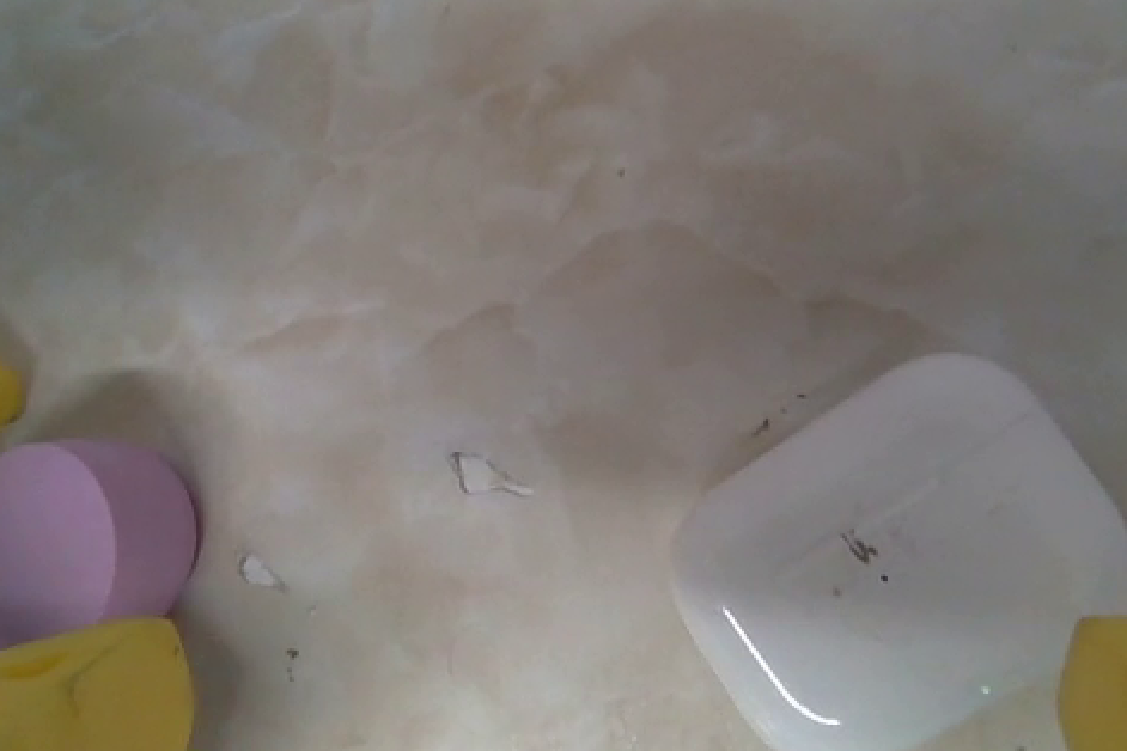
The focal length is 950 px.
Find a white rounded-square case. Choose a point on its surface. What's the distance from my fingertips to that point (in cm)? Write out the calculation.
Where the fingertips would meet: pixel (626, 664), depth: about 9.3 cm
White rounded-square case: pixel (903, 558), depth: about 12.5 cm
Ahead = object depth - fingertip depth = 12.5 - 9.3 = 3.2 cm
Right of the fingertips: about 3.7 cm
Down from the fingertips: about -0.2 cm
Straight-line distance = sqrt(ahead^2 + right^2 + down^2) = sqrt(3.2^2 + 3.7^2 + (-0.2)^2) = 4.9 cm
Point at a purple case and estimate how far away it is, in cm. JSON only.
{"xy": [46, 551], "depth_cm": 16.8}
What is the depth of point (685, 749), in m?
0.152
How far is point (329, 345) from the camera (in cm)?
18.2
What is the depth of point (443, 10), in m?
0.180
